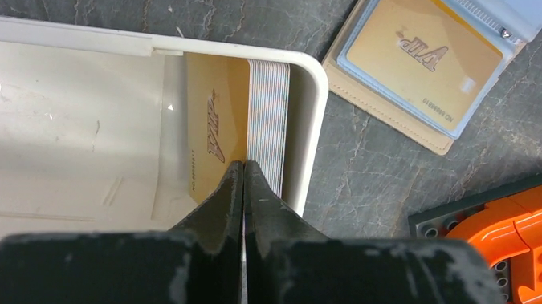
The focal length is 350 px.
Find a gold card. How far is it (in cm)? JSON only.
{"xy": [419, 50], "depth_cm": 18.9}
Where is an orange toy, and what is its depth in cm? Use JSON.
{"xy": [525, 231], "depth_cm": 22.1}
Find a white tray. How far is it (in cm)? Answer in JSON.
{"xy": [46, 114], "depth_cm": 18.6}
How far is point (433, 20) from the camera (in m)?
0.186
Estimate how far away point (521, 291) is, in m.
0.245
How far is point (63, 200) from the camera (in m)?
0.173
